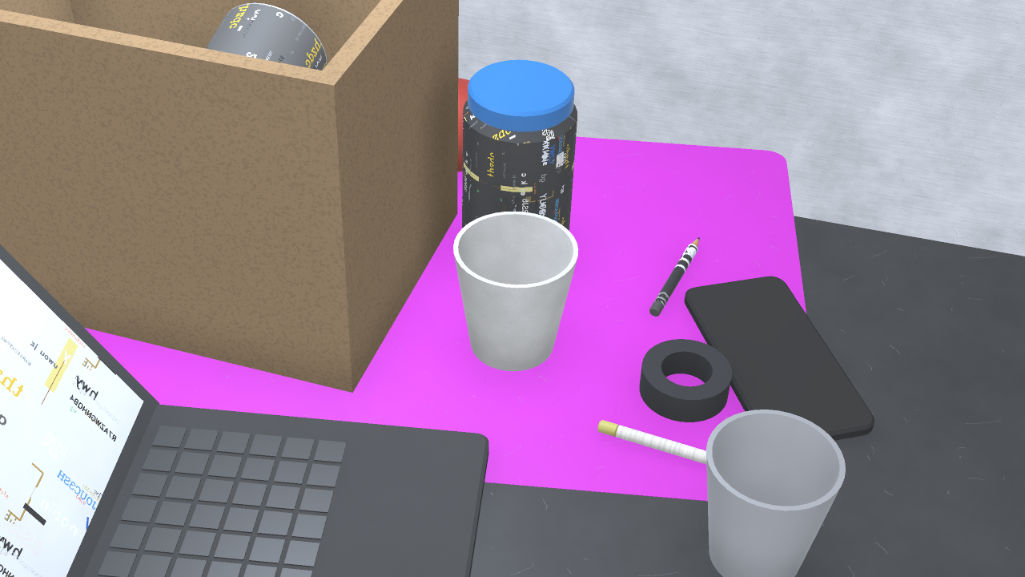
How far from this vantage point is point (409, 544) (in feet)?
2.410

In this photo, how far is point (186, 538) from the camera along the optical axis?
0.732 m

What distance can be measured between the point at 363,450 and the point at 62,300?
23.6 cm

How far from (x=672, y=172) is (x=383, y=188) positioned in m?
0.303

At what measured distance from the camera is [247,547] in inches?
28.67

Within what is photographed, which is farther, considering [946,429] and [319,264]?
[946,429]

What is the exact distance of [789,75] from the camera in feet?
4.360

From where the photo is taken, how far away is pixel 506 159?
867mm

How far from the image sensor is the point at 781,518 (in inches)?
26.80

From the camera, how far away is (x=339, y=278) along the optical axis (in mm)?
786

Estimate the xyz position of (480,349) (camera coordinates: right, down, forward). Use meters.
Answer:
(-0.021, 0.038, 0.859)

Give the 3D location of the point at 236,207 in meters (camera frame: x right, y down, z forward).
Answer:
(-0.158, -0.047, 0.776)

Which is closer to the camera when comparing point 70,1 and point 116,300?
point 116,300

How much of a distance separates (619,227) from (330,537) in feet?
1.160

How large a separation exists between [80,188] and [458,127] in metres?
0.289

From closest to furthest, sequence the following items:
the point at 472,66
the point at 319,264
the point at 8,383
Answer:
the point at 8,383 < the point at 319,264 < the point at 472,66

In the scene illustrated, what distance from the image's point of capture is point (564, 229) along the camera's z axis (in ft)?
2.787
